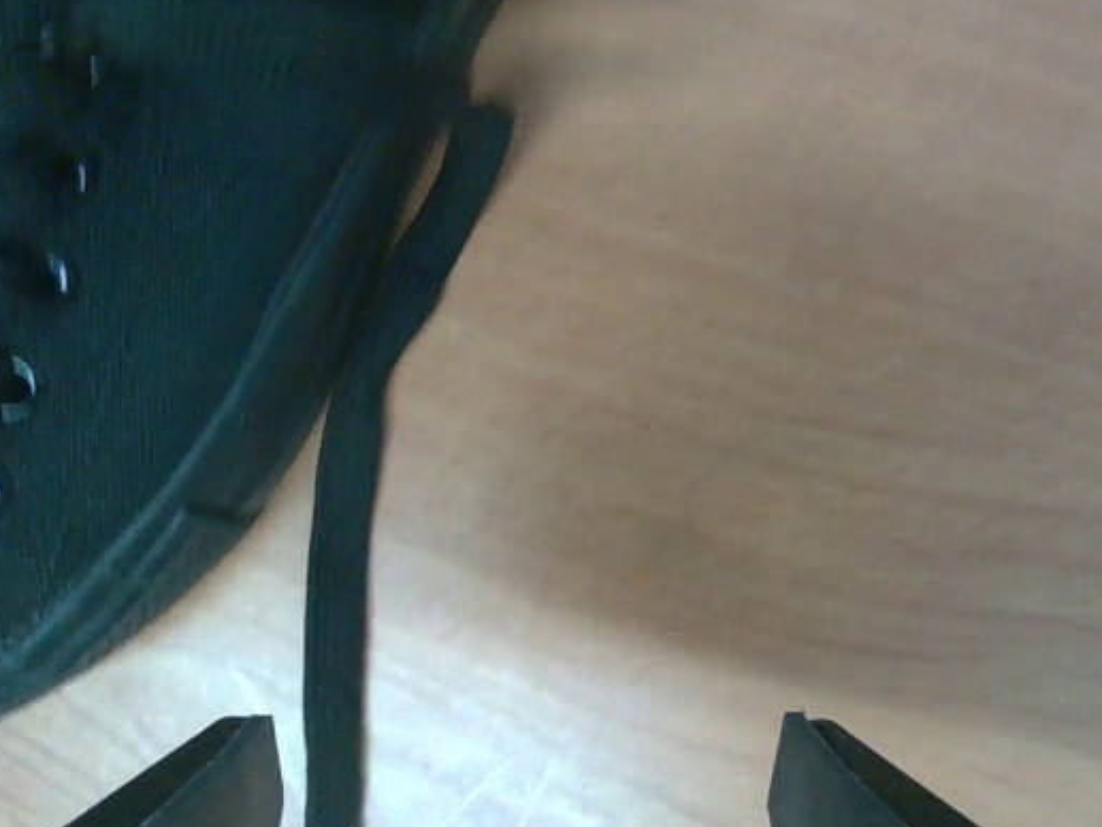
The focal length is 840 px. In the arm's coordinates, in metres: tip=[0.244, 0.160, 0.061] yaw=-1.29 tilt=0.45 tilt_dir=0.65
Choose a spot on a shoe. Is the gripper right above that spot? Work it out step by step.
Shoe: at (126, 175)
Spot straight below the gripper: (578, 646)
Gap right in the picture: about -0.055 m
Gap up in the picture: about 0.071 m
Picture right, in the arm's axes = (cos(yaw), sin(yaw)) = (cos(-1.29), sin(-1.29)) = (0.277, -0.961)
Picture up, in the arm's axes = (-sin(yaw), cos(yaw)) = (0.961, 0.277)
Move = gap right * picture right + gap up * picture up = -0.055 * (0.277, -0.961) + 0.071 * (0.961, 0.277) = (0.053, 0.073) m
Goal = tip + move = (0.244, 0.160) + (0.053, 0.073) = (0.297, 0.233) m
Length of the move = sqrt(0.053^2 + 0.073^2) = 0.090 m
Lined up (within 0.02 m)? 0.090 >= 0.02, so no
